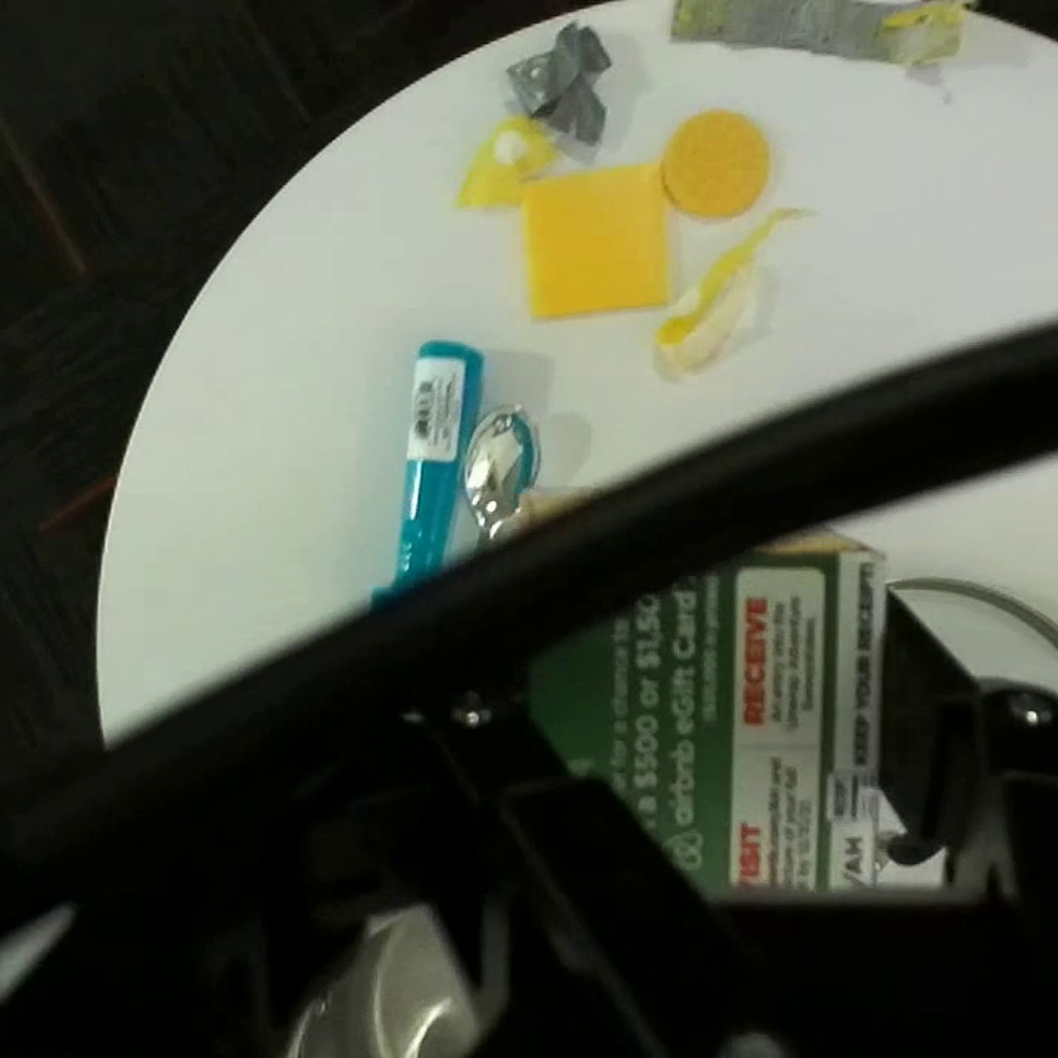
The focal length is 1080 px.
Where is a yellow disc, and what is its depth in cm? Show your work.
Location: (717, 144)
Edges: (661, 163), (769, 163)
Span in pixels = 769 - 661 = 108 px
Actual span ≈ 4.7 cm
Distance from the camera = focal length × actual span / span in pixels = 1080 × 4.7 / 108 = 47.0 cm
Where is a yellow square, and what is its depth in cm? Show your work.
Location: (594, 210)
Edges: (525, 248), (666, 233)
Span in pixels = √((666 - 525)² + (248 - 233)²) = 142 px
Actual span ≈ 6.5 cm
Distance from the camera = focal length × actual span / span in pixels = 1080 × 6.5 / 142 = 49.4 cm
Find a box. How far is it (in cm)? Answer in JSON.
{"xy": [704, 700], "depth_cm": 14.9}
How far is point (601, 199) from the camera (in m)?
0.493
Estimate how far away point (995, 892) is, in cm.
9.5
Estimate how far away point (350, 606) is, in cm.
51.8
